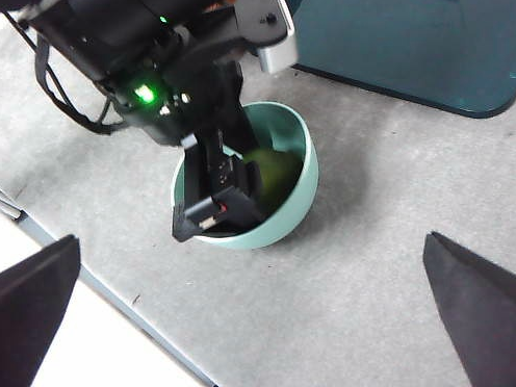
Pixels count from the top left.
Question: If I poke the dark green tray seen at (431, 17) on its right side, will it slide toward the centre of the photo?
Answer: yes

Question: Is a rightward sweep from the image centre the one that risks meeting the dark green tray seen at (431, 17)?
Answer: yes

